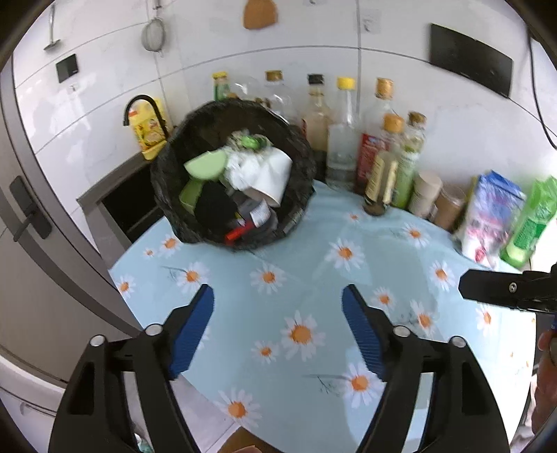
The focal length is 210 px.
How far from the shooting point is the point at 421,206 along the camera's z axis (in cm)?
35.8

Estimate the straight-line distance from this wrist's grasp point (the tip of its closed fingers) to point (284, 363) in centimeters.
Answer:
16.9

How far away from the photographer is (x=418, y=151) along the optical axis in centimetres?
31.5

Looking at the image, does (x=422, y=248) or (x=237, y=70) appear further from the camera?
(x=237, y=70)

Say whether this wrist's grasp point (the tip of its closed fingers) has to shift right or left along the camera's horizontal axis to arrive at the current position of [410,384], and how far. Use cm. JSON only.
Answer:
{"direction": "right", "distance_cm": 4.0}

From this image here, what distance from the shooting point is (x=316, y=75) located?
0.325 m

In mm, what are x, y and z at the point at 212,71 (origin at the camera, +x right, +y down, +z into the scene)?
(-201, -485, 489)

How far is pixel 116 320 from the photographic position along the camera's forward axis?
87.5 cm

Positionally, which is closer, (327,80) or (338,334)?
(338,334)

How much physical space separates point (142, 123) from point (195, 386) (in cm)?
84.8

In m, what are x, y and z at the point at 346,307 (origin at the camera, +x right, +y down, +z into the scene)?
(0.035, 0.039, 0.105)

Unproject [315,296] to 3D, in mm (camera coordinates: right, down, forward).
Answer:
(52, 92, 300)

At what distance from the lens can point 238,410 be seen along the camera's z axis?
195mm

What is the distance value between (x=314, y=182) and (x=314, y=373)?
0.396 m

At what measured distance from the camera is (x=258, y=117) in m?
0.341

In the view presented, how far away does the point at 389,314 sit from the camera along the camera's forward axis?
0.870 feet

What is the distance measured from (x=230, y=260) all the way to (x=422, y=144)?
16.10 inches

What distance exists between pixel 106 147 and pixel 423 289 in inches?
40.81

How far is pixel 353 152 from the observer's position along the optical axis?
398mm

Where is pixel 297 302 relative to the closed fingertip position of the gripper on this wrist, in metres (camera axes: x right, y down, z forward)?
(0.025, 0.064, 0.167)

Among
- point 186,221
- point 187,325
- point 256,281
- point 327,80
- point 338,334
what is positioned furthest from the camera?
point 327,80

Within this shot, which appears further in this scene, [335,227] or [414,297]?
[335,227]

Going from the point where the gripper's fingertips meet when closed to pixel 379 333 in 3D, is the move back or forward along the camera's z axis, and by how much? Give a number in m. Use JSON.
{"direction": "back", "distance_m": 0.060}

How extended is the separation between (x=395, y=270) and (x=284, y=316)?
19.3 cm

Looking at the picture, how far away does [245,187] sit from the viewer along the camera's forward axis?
0.332 meters

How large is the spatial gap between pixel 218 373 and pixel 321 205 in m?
0.356

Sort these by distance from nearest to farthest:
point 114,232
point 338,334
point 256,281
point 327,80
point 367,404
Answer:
point 367,404, point 338,334, point 256,281, point 327,80, point 114,232
